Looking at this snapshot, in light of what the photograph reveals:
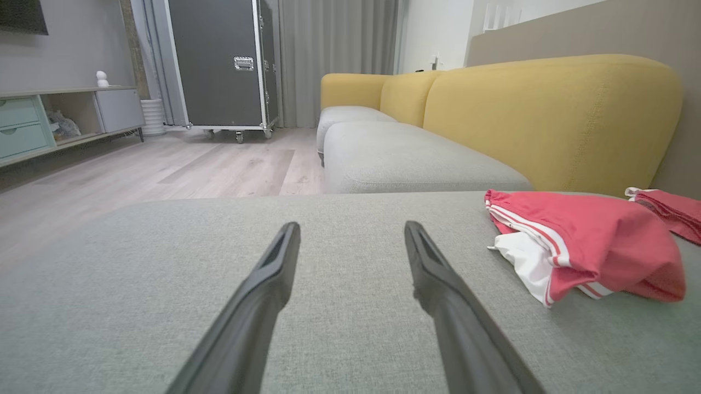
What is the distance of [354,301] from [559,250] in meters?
0.19

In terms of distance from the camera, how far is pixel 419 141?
1008 mm

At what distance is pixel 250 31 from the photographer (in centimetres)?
215.5

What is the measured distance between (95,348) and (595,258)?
0.39 m

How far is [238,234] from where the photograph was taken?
1.081 ft

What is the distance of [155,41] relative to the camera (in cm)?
298.4

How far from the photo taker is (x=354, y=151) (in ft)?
2.89

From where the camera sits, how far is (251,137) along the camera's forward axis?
9.291 feet

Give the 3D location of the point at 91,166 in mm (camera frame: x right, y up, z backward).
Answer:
(-1799, 295, -1775)

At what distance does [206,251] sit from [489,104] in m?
1.09

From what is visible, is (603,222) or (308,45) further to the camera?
(308,45)

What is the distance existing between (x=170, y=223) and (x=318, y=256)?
0.736 ft

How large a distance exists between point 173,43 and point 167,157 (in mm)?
966

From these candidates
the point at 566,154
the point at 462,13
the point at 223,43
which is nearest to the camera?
the point at 566,154

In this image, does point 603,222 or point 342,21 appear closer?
point 603,222

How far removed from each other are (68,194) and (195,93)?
4.460 ft

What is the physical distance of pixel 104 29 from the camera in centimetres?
232.7

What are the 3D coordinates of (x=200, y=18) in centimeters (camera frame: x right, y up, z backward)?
(-120.5, 152.6, -207.6)

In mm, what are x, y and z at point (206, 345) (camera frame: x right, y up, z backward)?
(-32, -31, -59)

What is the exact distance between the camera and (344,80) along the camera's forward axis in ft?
8.62

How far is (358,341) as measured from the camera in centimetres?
20.2

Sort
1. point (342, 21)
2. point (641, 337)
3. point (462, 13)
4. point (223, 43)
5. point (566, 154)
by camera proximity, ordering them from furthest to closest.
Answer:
point (342, 21) → point (223, 43) → point (462, 13) → point (566, 154) → point (641, 337)

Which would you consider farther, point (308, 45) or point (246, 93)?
point (308, 45)
